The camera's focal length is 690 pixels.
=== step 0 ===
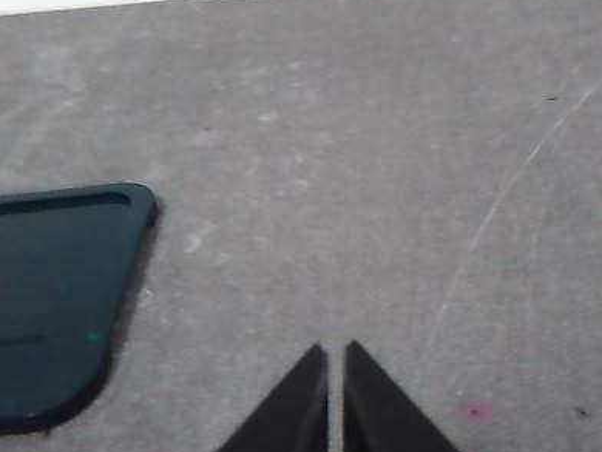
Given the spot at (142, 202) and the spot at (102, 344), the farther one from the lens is the spot at (142, 202).
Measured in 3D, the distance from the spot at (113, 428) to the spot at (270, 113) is 26 centimetres.
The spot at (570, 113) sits 42 centimetres from the camera.
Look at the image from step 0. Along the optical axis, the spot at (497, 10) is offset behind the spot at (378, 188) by 20 centimetres.
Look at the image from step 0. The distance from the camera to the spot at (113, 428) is 27 centimetres.
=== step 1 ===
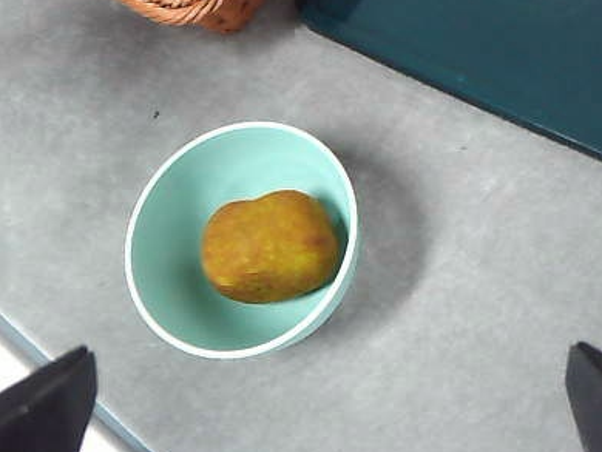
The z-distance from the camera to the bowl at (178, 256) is 38 centimetres.
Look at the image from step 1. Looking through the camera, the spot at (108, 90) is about 47 centimetres away.
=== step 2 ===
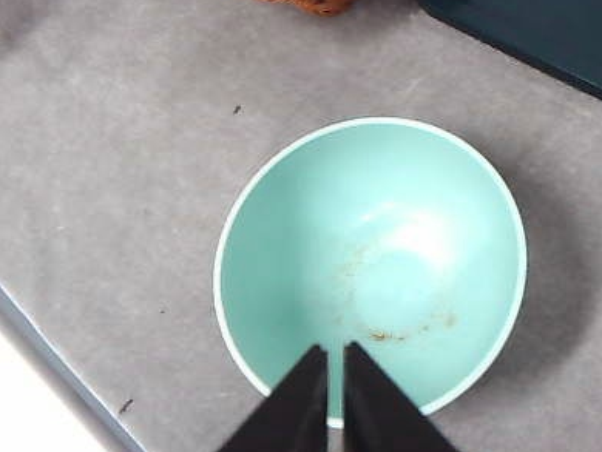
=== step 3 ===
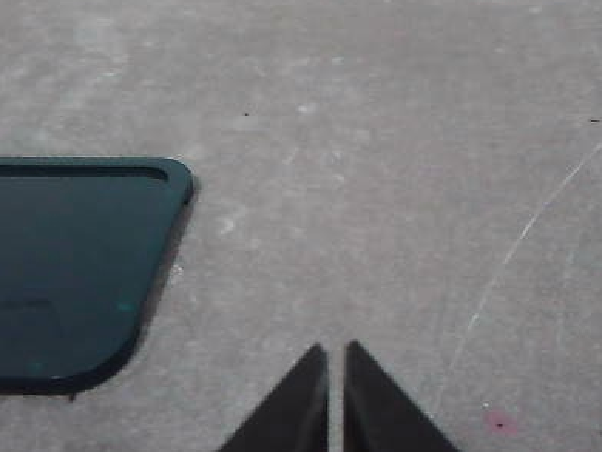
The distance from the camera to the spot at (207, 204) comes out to 37 centimetres.
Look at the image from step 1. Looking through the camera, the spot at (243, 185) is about 39 centimetres away.
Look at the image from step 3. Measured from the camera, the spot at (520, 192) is 37 centimetres away.
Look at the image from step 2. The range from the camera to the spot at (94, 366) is 35 centimetres.
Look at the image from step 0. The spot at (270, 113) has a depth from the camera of 47 centimetres.
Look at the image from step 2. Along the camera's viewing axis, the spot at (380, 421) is 9 centimetres out.
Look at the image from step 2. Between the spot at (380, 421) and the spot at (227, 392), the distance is 24 centimetres.
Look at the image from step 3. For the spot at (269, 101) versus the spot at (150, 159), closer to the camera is the spot at (150, 159).
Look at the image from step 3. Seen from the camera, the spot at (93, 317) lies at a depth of 30 centimetres.
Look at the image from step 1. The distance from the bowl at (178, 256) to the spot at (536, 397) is 19 centimetres.
